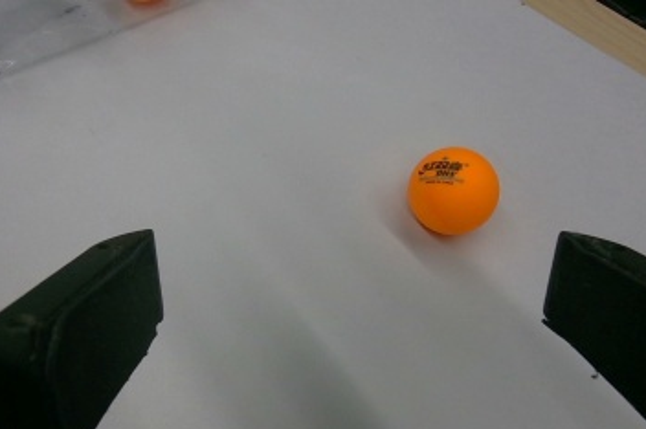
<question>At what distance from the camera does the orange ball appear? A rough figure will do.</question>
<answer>About 6 inches.</answer>
